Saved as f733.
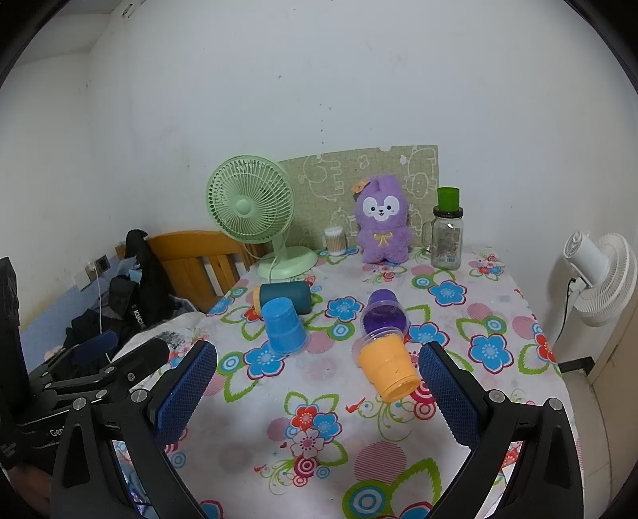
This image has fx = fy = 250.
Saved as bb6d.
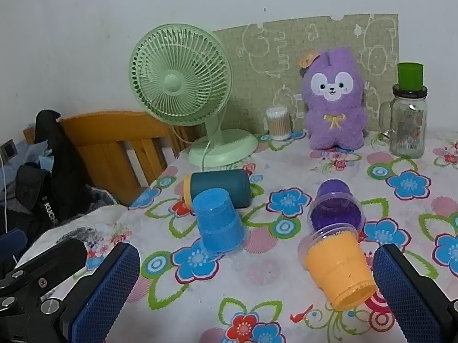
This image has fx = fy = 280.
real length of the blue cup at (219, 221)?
around 9 cm

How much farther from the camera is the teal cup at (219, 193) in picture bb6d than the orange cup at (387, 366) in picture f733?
12 cm

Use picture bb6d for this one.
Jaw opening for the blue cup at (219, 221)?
around 6 cm

